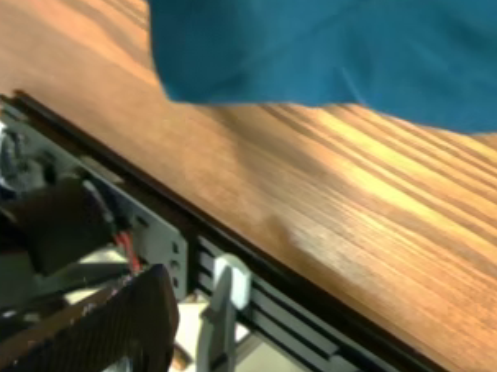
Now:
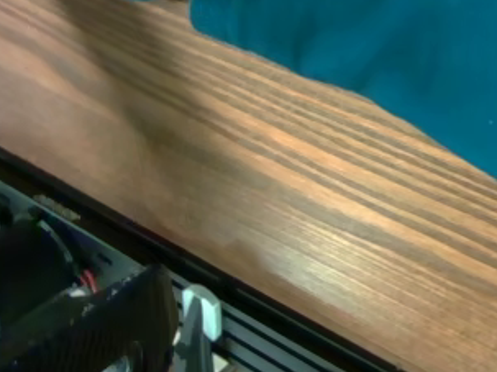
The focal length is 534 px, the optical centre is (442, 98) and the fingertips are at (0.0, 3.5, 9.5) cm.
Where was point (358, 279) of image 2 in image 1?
[387, 262]
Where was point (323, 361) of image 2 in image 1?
[346, 337]
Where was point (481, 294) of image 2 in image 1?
out of view
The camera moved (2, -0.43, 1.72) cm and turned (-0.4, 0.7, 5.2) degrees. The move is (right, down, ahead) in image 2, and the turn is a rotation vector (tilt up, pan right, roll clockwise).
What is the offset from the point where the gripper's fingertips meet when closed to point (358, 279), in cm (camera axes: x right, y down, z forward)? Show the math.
Same point in image 1: (387, 262)
Lens distortion: small
Without the rotation = (387, 262) rotated by (0.4, -0.7, -5.2) degrees = (395, 263)
Disparity in x = 395 - 358 = 37 px
Pixels from centre = 395 - 442 = -47 px
Depth = (focal length * move right - pixels from centre * move ahead) / disparity = (534 * 2 - (-47) * 1.72) / 37 = (1068 - (-80.84)) / 37 = 1148.84 / 37 = 31.0 cm
Right of the camera = (x - centre x) * depth / focal length = (358 - 442) * 31.0 / 534 = -4.9 cm
Down from the camera = (y - centre y) * depth / focal length = (279 - 98) * 31.0 / 534 = 10.5 cm
Offset = (right, down, depth) - fingertips = (-4.9, 10.5, 31.0) - (0.0, 3.5, 9.5) = (-4.9, 7.0, 21.5) cm
Is that point where the fingertips would close? no
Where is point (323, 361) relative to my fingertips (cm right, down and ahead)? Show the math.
Same point in image 1: (346, 337)
Lens distortion: small
Without the rotation = (346, 337) rotated by (0.4, -0.7, -5.2) degrees = (361, 341)
Disparity in x = 361 - 323 = 38 px
Pixels from centre = 361 - 442 = -81 px
Depth = (focal length * move right - pixels from centre * move ahead) / disparity = (534 * 2 - (-81) * 1.72) / 38 = (1068 - (-139.32)) / 38 = 1207.32 / 38 = 31.8 cm
Right of the camera = (x - centre x) * depth / focal length = (323 - 442) * 31.8 / 534 = -7.1 cm
Down from the camera = (y - centre y) * depth / focal length = (361 - 98) * 31.8 / 534 = 15.7 cm
Offset = (right, down, depth) - fingertips = (-7.1, 15.7, 31.8) - (0.0, 3.5, 9.5) = (-7.1, 12.2, 22.3) cm
Is that point where the fingertips would close? no
